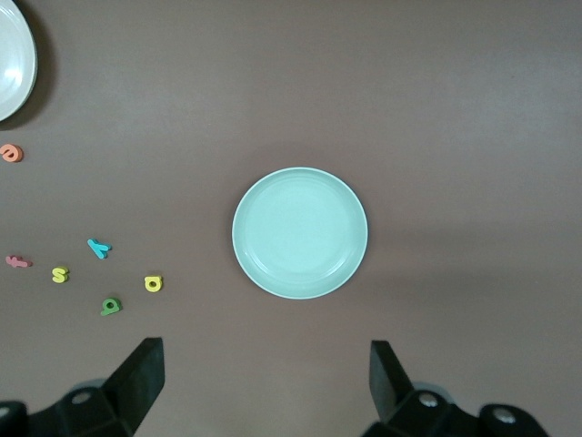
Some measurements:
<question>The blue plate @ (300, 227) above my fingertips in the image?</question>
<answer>yes</answer>
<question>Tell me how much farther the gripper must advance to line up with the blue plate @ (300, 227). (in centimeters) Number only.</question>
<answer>37.2</answer>
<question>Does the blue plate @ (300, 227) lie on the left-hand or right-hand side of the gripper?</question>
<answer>right</answer>
